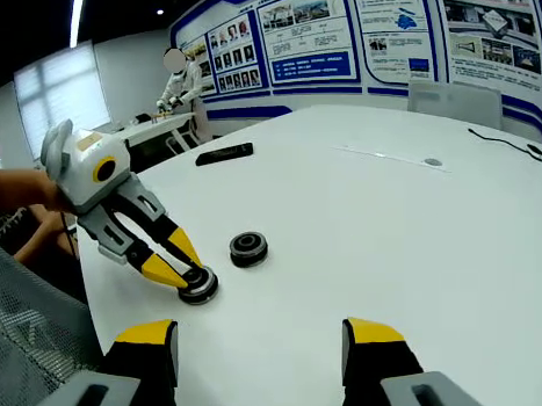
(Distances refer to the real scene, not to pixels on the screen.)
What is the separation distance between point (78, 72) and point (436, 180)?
4.484m

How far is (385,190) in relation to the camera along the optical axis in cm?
36.2

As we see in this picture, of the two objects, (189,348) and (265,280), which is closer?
(189,348)

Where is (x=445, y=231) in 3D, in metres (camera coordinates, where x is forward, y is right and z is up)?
(0.252, 0.220, -0.034)

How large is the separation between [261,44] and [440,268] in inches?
114.63

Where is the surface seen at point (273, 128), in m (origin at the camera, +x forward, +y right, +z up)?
(0.843, 0.010, 0.265)

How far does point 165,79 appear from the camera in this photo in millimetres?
3631

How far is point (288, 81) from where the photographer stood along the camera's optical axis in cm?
247.2

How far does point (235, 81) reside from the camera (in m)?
2.959

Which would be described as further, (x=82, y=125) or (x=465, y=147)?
(x=82, y=125)

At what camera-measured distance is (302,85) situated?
2.390m

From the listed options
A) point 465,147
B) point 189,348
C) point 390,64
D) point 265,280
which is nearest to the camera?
point 189,348

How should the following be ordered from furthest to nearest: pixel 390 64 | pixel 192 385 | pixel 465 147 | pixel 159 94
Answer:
pixel 159 94 > pixel 390 64 > pixel 465 147 > pixel 192 385

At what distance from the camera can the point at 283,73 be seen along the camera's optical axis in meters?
2.447

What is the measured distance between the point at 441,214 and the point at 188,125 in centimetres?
218.4

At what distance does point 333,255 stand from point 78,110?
165.75 inches

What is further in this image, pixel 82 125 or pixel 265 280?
pixel 82 125

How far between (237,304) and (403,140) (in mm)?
571

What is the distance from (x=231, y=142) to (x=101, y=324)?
0.664m

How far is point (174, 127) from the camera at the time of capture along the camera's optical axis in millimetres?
1885

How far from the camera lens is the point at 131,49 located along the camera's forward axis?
121.22 inches

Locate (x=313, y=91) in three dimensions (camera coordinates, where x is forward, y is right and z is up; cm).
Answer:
(234.3, 45.4, 116.4)

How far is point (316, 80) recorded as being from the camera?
2257 millimetres
